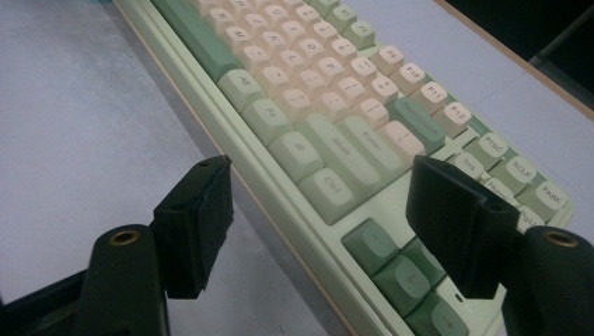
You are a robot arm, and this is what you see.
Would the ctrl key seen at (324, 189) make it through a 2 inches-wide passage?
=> Yes.
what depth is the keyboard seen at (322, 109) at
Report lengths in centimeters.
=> The keyboard seen at (322, 109) sits about 16.3 centimeters away.
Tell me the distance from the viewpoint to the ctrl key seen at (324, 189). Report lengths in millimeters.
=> Close to 132 millimeters.
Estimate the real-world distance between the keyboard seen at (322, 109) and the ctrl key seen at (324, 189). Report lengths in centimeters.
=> My estimate is 5.1 centimeters.
